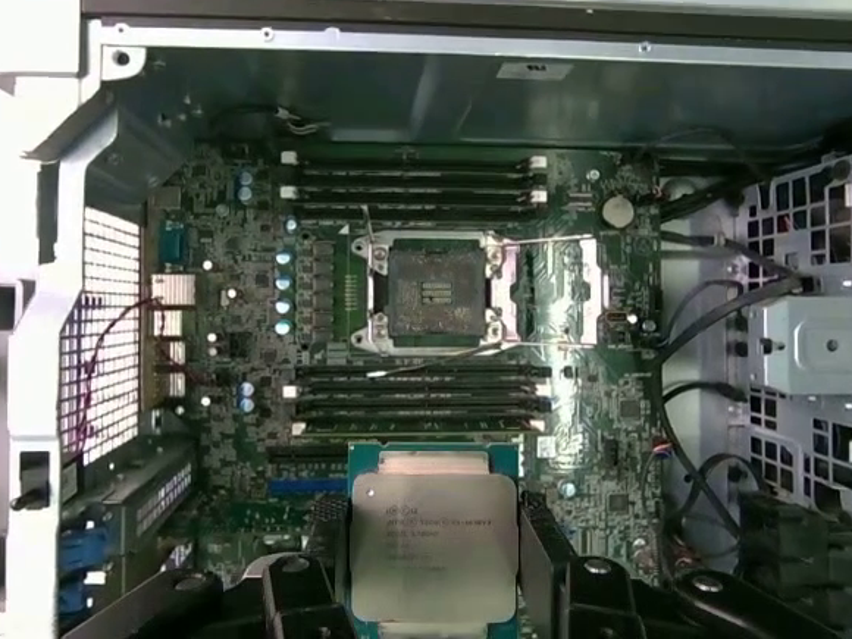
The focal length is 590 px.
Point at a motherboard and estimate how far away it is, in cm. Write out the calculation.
Location: (353, 293)
Opposite edges: (153, 361), (648, 359)
Span in the image = √((648 − 153)² + (361 − 359)²) = 495 px
True span ≈ 29.7 cm
Distance = focal length × true span / span in the image = 590 × 29.7 / 495 = 35.4 cm
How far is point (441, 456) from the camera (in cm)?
15.5
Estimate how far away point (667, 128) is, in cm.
32.4
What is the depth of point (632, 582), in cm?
10.8
